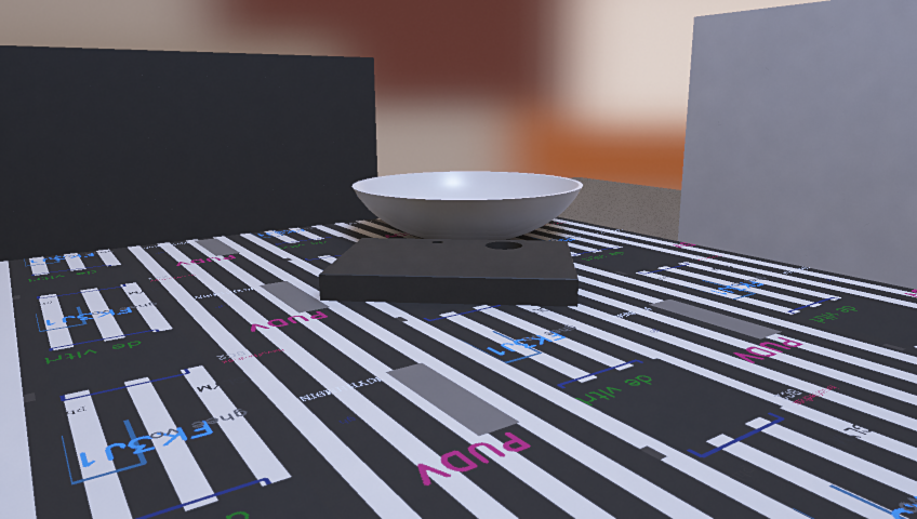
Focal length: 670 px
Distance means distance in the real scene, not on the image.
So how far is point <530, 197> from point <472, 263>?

4 inches

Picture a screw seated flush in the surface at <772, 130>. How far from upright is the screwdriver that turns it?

90°

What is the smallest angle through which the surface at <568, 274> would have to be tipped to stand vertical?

89°

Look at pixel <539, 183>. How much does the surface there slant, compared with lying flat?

59°

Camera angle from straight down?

77°

